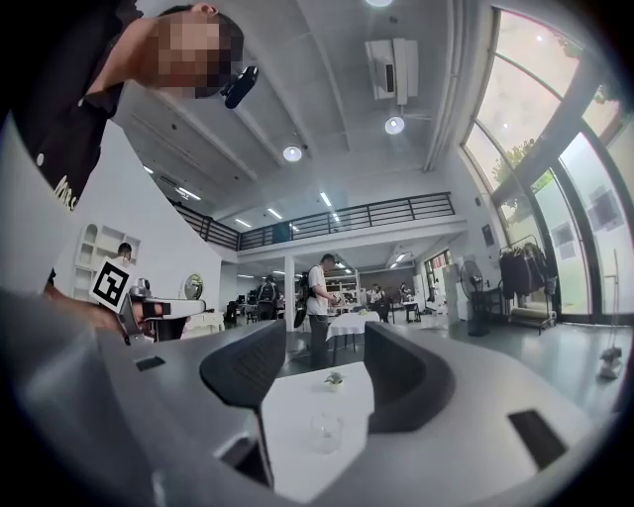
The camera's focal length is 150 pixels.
Operator: What's the camera's distance to the small potted plant at x=335, y=377? [feet] Number only.
Robot: 1.6
Operator: In this picture, how far from the camera is the spot at pixel x=317, y=239? [feet] Number only.
Robot: 14.3
